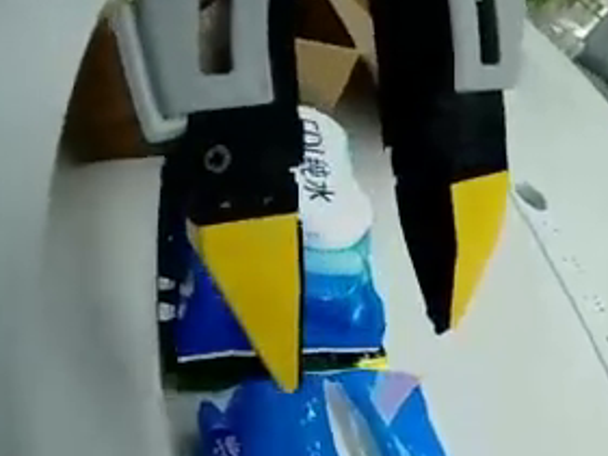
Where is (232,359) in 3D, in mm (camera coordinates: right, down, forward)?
(-35, 59, 207)

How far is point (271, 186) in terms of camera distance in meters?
0.092

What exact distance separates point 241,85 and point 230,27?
0.041ft

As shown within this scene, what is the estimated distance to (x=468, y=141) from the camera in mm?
109

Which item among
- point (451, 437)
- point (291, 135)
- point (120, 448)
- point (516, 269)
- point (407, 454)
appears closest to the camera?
point (291, 135)

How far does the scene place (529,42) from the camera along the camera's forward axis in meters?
0.900

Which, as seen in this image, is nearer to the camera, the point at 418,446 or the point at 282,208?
the point at 282,208

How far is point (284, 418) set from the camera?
149 millimetres

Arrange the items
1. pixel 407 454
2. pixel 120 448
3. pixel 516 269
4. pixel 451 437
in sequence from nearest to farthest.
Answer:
pixel 407 454 < pixel 120 448 < pixel 451 437 < pixel 516 269

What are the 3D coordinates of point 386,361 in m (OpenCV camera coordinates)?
(0.044, 0.073, 0.237)

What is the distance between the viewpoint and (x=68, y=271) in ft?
0.733

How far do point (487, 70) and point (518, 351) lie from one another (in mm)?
231

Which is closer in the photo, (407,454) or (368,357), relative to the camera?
(407,454)

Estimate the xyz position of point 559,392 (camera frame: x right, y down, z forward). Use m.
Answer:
(0.173, 0.108, 0.260)

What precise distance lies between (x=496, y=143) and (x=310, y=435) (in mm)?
111

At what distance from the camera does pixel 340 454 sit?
0.463 ft

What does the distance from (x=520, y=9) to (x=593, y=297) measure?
0.338 metres

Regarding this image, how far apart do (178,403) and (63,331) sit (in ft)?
0.232

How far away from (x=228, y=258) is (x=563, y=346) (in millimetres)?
297

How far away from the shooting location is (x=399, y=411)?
164 millimetres

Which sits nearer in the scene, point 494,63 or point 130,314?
point 494,63

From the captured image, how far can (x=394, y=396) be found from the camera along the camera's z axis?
0.552 ft

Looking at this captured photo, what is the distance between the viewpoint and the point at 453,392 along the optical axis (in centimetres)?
23.7
